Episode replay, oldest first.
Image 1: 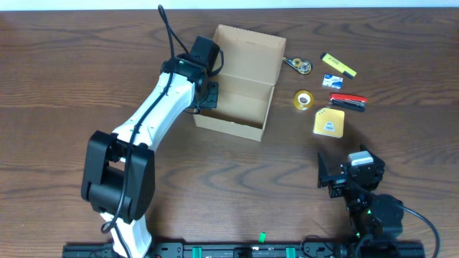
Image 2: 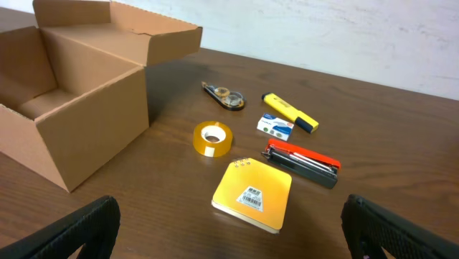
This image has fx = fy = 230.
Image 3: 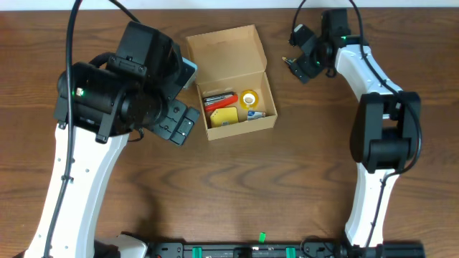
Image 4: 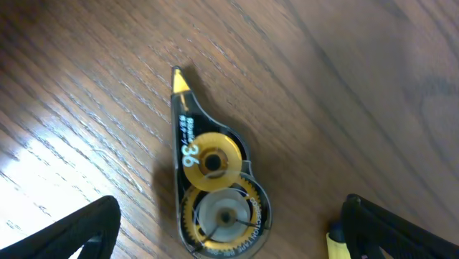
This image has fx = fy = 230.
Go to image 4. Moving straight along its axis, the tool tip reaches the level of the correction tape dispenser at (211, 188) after 20 mm.
